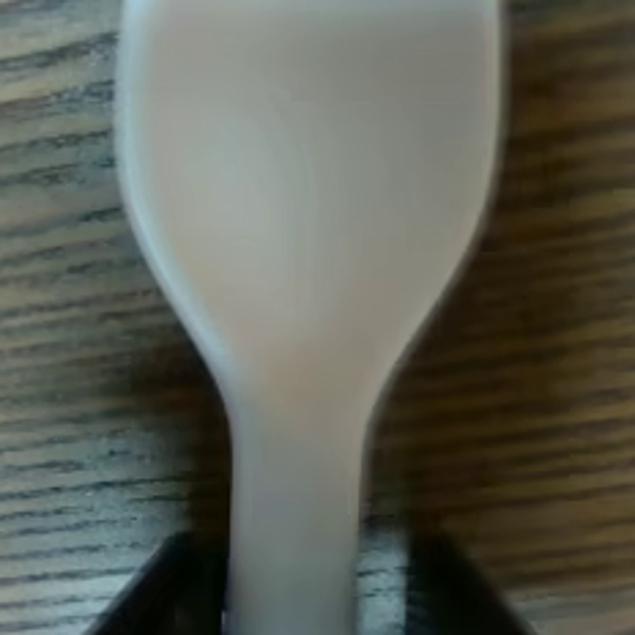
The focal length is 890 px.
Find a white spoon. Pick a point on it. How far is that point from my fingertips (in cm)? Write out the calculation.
Where the fingertips would meet: pixel (296, 585), depth ≈ 9.5 cm
White spoon: pixel (307, 154), depth ≈ 8.2 cm
Ahead = object depth - fingertip depth = 8.2 - 9.5 = -1.3 cm
Right of the fingertips ≈ 0.1 cm
Down from the fingertips ≈ -4.4 cm
Total distance = √(ahead² + right² + down²) = √((-1.3)² + 0.1² + (-4.4)²) = 4.6 cm
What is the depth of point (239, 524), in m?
0.091
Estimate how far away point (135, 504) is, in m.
0.097
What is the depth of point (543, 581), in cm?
9.8
